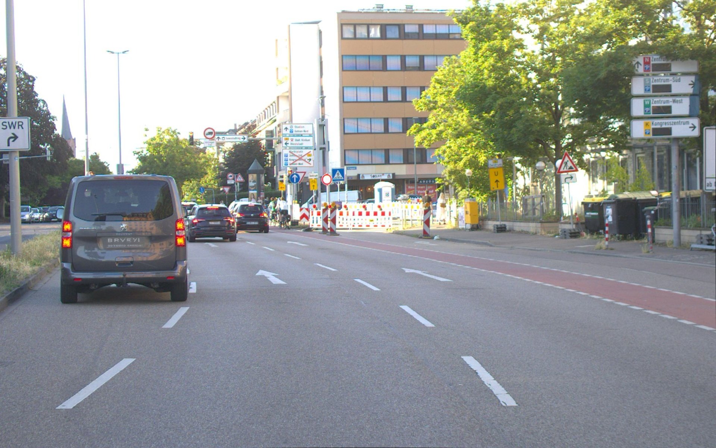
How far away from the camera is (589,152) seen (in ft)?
174

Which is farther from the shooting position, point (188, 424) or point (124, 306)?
point (124, 306)

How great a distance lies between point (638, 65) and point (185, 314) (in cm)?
2035

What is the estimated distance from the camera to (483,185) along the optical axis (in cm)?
6283

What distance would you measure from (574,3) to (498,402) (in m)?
41.0

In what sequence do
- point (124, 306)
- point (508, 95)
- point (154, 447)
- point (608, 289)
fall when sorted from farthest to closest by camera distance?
point (508, 95) → point (608, 289) → point (124, 306) → point (154, 447)

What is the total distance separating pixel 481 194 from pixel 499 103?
1545 cm

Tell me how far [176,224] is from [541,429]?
10.4 m

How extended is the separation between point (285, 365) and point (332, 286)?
34.5 ft

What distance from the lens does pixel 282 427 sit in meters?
8.49

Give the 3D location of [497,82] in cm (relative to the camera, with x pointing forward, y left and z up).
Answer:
(4919, -545, 523)

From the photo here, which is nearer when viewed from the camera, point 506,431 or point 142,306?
point 506,431

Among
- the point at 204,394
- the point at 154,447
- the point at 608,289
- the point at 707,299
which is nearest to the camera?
the point at 154,447

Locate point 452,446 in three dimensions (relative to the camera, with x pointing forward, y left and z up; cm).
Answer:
(786, -60, -139)

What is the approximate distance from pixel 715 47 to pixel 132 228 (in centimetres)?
2060

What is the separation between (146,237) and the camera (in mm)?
17955

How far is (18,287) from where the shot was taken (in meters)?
19.8

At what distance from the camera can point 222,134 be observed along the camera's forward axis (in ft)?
251

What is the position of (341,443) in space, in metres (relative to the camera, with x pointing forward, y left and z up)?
(7.96, 0.09, -1.39)

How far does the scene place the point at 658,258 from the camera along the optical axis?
30.7m

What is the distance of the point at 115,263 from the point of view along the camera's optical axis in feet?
58.7

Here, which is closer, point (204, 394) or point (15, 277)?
point (204, 394)

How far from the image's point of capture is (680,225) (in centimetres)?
3635
